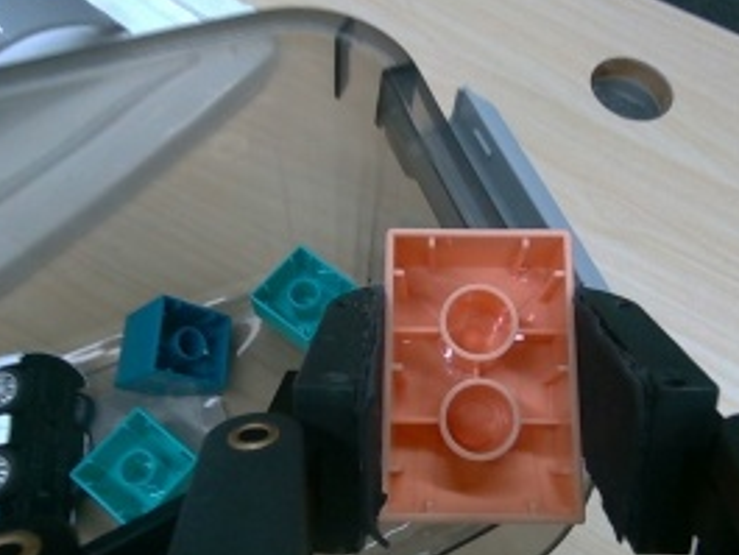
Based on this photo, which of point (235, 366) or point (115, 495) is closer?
point (115, 495)

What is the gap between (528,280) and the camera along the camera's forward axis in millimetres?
107

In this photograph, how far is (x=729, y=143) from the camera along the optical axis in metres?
0.329

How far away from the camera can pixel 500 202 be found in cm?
17.9

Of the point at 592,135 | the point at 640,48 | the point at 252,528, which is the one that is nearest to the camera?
the point at 252,528

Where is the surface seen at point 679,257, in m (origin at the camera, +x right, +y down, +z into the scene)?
(0.158, -0.010, 0.295)

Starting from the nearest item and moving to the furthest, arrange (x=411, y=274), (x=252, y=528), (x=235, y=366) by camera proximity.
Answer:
(x=252, y=528)
(x=411, y=274)
(x=235, y=366)

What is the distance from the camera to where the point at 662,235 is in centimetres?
30.1

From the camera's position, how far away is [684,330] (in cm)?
27.6

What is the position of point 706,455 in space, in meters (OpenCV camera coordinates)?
(0.040, 0.021, 0.068)

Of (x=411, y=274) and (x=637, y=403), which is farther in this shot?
(x=411, y=274)

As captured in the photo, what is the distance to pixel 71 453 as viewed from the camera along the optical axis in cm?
22.9

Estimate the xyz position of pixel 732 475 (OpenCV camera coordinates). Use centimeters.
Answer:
(3.8, 2.1, 6.0)

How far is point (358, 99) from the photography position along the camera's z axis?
0.191 metres

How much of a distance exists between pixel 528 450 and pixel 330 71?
13.8 centimetres

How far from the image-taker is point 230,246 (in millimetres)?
294

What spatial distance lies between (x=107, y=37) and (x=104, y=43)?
0.613 feet

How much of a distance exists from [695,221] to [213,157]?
24.1 centimetres

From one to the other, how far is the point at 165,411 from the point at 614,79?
0.315m

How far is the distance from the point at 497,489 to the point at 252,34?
145mm

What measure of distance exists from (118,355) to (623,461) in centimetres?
23.8

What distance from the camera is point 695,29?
0.373 metres

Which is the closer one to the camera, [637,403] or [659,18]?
[637,403]
